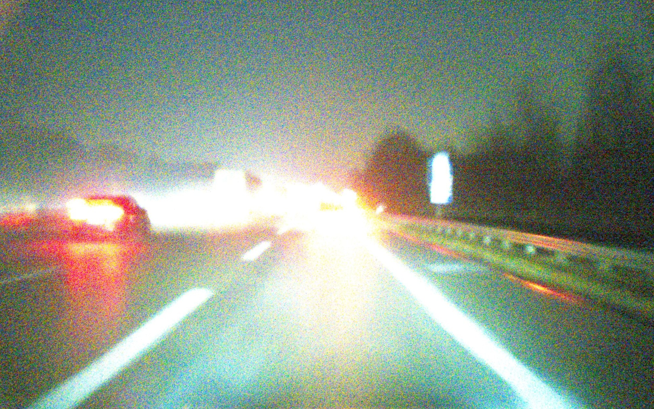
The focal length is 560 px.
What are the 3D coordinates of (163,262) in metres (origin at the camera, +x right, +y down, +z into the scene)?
(-4.13, 1.39, 14.32)

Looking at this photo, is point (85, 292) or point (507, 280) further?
point (507, 280)

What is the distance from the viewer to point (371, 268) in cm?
1320

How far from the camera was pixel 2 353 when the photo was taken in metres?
5.73

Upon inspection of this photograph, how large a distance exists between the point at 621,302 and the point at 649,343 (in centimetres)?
298

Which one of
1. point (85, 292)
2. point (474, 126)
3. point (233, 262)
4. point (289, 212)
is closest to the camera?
point (85, 292)

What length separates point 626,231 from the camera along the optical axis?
724 inches

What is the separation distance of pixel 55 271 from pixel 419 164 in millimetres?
22987

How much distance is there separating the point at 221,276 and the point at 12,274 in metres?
4.19

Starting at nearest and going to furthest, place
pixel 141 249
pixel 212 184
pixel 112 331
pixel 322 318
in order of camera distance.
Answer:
pixel 112 331 < pixel 322 318 < pixel 141 249 < pixel 212 184

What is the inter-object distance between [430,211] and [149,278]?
23.1 metres

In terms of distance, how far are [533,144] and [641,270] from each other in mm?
13154

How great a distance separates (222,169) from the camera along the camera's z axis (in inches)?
1842

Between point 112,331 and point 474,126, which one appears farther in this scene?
point 474,126

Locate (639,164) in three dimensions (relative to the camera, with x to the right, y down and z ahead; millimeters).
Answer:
(8760, -1065, 15685)

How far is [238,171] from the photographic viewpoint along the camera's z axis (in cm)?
4690

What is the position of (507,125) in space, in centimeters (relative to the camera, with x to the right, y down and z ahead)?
(845, -349, 2621)

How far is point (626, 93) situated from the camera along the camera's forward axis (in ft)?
50.8

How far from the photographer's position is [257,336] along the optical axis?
21.3ft

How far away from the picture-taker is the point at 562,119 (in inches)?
994

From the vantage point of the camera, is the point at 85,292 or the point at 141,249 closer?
the point at 85,292

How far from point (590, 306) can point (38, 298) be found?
8.35 metres

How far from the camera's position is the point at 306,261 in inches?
571
